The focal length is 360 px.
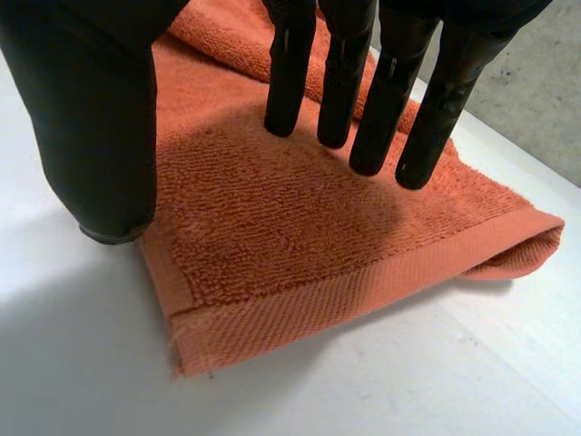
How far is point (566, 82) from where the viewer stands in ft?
1.723

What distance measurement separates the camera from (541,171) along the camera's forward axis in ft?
1.666

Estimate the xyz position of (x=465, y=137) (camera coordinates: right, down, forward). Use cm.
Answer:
(21.8, -9.5, 43.5)

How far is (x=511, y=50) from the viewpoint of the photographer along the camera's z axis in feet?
1.799

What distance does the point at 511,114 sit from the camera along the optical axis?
575 millimetres

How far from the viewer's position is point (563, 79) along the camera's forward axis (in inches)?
20.69

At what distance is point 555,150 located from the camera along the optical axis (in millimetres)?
557

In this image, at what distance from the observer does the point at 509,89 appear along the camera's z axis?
1.855 feet

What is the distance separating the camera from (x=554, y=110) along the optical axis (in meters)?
0.543

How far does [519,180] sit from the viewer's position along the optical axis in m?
0.399
